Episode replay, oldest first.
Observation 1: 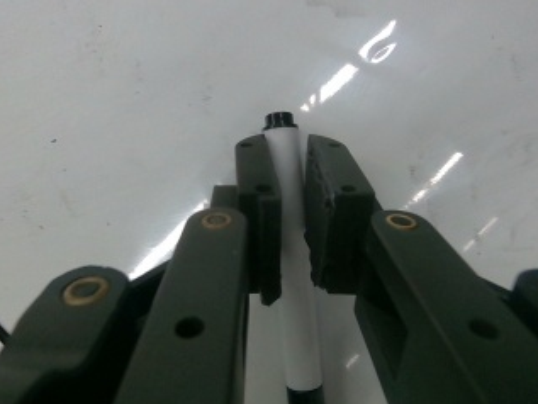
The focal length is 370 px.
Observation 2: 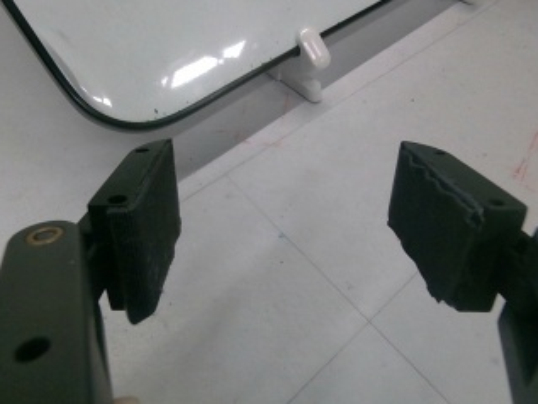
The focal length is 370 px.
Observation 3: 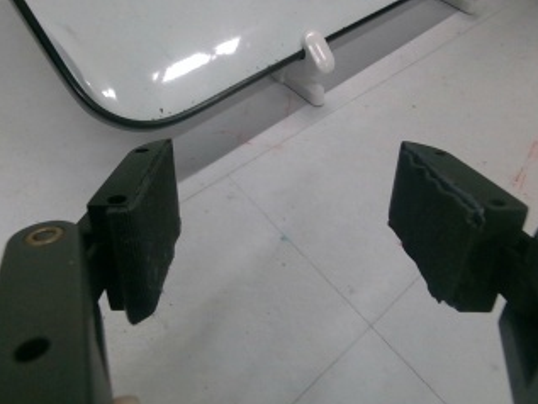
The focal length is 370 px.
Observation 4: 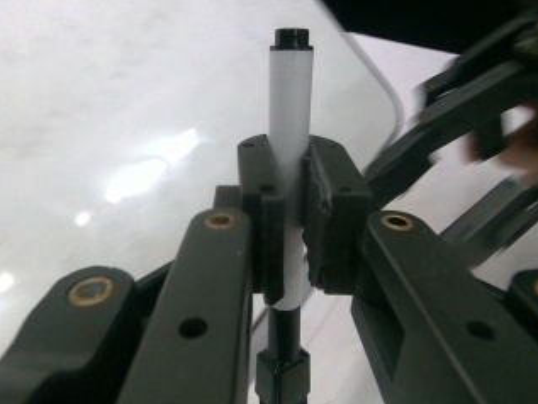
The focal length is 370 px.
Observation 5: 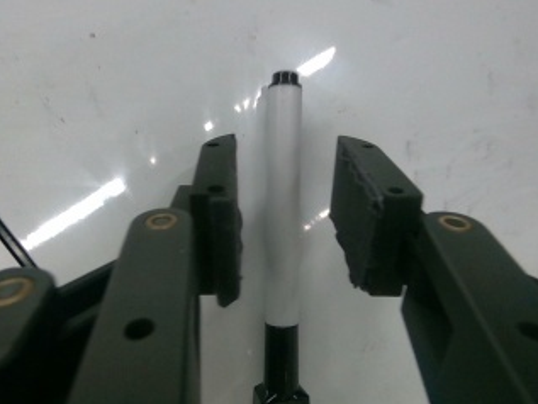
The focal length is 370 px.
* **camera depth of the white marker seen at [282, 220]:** 11 centimetres.
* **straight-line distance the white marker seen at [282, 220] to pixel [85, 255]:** 6 centimetres.
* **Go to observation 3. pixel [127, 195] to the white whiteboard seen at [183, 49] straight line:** 10 centimetres.
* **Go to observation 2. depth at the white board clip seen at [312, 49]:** 18 centimetres.
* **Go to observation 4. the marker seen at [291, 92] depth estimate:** 10 centimetres.
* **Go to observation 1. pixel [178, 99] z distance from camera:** 11 centimetres.
